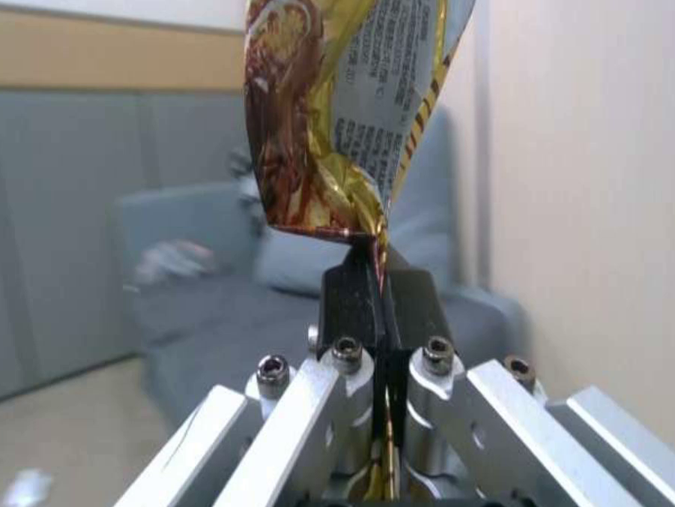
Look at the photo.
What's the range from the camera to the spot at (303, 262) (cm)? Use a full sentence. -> From where the picture was taken, the spot at (303, 262) is about 107.0 cm away.
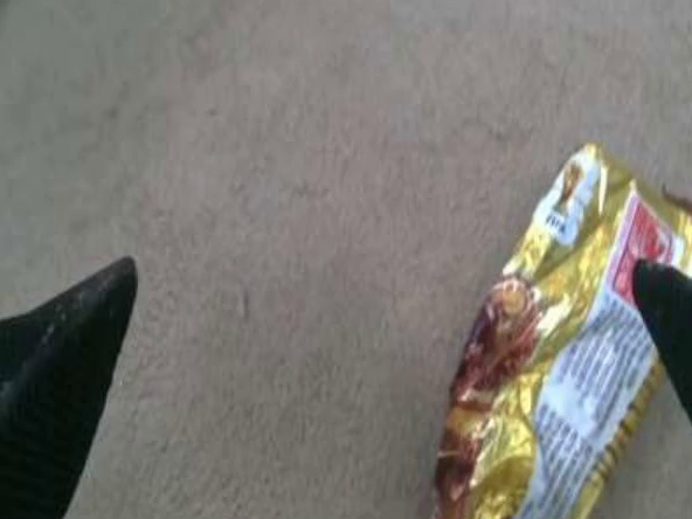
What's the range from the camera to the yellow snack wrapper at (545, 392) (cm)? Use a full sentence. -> From where the picture was taken, the yellow snack wrapper at (545, 392) is about 22.3 cm away.
